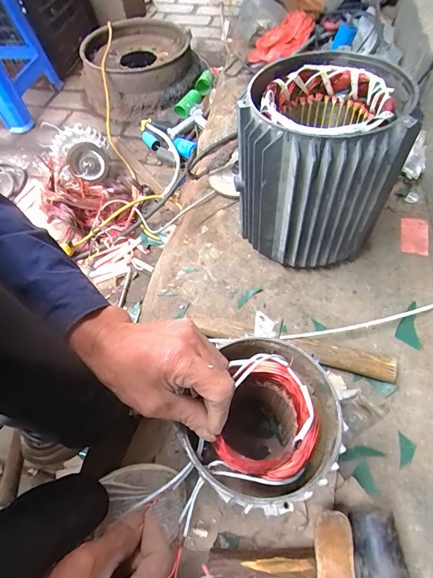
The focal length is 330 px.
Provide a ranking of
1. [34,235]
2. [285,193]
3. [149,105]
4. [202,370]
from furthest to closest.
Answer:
[149,105] > [285,193] > [34,235] > [202,370]

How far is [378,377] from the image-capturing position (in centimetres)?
48.3

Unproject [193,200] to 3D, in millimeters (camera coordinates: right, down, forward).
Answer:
(-55, -213, 785)

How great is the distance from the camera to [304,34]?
1044 millimetres

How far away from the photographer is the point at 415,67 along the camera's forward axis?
34.22 inches

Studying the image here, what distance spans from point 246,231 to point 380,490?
459 mm

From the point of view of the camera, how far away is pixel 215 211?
0.73 meters

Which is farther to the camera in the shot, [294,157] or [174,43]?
[174,43]

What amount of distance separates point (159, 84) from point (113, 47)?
1.308 ft

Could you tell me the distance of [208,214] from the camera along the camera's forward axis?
0.73 meters

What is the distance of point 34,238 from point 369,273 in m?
0.54

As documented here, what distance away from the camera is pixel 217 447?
30.5cm

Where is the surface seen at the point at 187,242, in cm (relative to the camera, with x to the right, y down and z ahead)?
(-6.1, -9.8, 68.9)

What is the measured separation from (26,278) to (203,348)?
17.0cm

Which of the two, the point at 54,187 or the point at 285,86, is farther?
the point at 54,187

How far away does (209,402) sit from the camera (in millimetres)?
261

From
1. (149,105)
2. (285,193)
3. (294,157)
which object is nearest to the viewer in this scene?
(294,157)

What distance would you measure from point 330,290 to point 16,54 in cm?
172.2

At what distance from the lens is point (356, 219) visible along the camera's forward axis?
0.51m

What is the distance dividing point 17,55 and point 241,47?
3.314ft

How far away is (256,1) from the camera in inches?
45.08

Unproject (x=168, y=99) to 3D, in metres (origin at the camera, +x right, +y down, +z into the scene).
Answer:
(-0.181, -0.710, 1.226)
